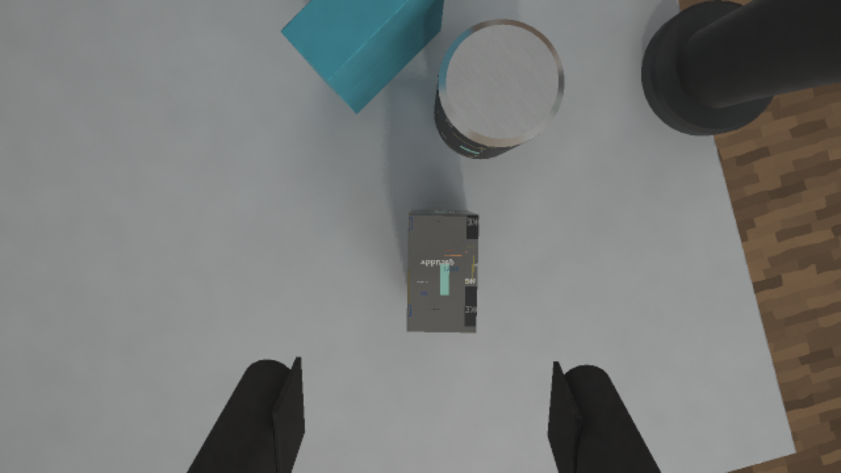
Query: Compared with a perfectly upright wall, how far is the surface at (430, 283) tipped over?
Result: 90 degrees
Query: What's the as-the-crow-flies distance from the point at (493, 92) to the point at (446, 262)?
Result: 9.7 cm
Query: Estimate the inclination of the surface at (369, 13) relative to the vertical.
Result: 90 degrees
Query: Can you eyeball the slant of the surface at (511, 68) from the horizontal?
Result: 0 degrees
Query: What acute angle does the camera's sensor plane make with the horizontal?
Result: 4 degrees
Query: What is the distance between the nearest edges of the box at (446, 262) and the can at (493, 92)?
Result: 3.7 cm
